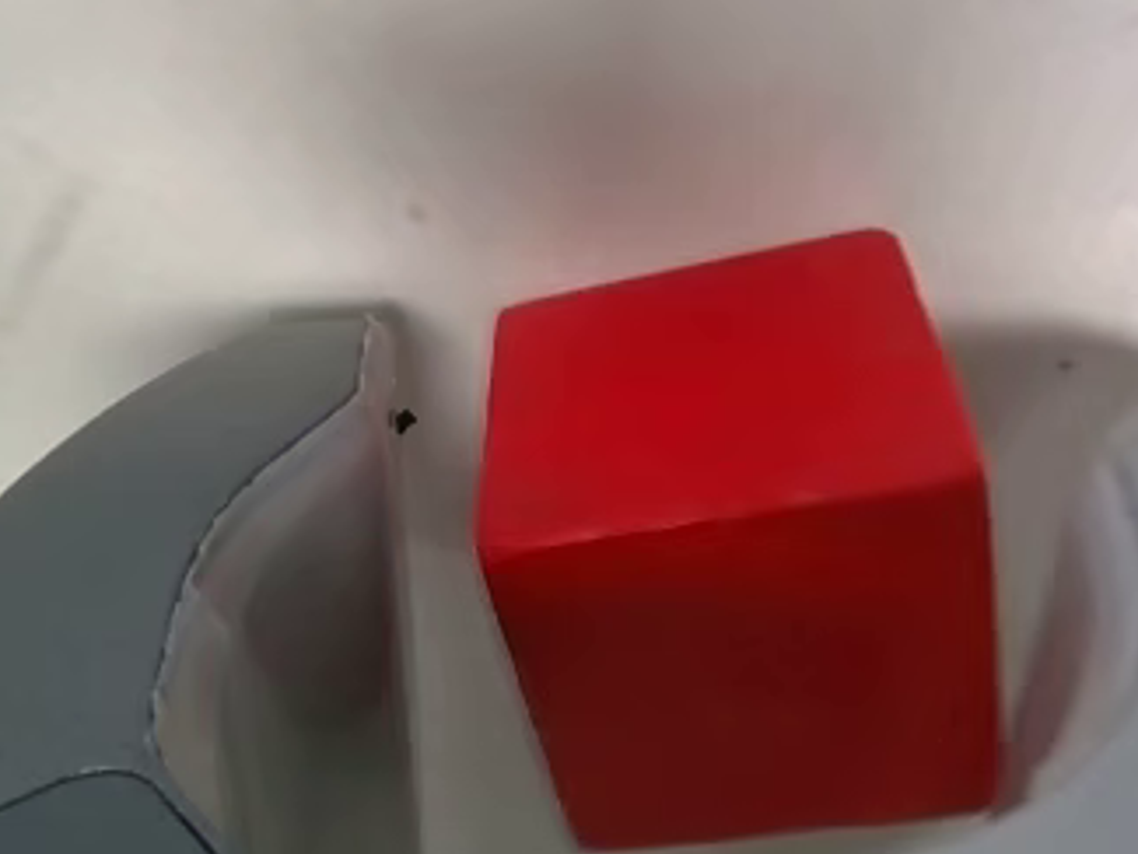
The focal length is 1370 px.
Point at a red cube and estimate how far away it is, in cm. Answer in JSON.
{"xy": [737, 537], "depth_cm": 10.5}
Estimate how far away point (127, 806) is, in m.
0.074
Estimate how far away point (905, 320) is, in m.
0.117
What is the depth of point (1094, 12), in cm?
11.9
